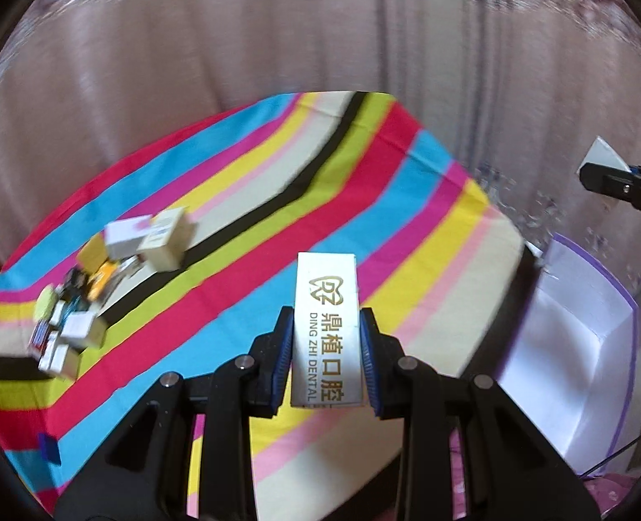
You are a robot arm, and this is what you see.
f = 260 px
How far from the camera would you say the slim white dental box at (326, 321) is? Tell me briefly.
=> It's roughly 11.2 centimeters from the lens.
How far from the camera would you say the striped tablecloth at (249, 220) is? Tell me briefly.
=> It's roughly 38.1 centimeters from the lens.
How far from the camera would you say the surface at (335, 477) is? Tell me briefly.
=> It's roughly 14.4 centimeters from the lens.
